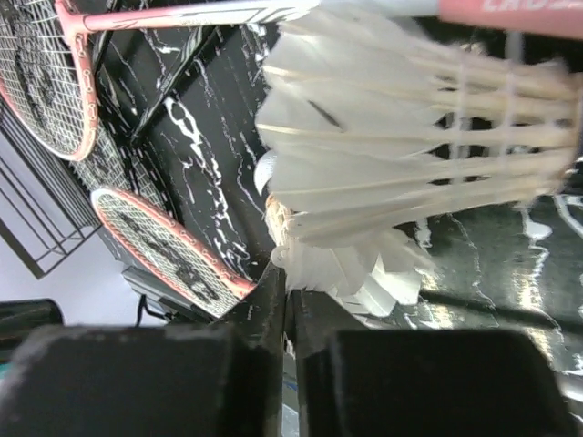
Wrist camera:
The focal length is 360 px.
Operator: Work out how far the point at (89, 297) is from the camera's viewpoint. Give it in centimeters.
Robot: 69.9 centimeters, roughly.
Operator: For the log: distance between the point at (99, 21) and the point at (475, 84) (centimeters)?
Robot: About 17.9 centimeters, straight-line.
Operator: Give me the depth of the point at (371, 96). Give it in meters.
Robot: Around 0.093 meters.
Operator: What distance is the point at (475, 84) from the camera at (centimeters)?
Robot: It's roughly 8.5 centimeters from the lens.
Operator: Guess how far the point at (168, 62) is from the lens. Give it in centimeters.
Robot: Approximately 19.5 centimeters.
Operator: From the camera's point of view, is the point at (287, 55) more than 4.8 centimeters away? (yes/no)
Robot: yes
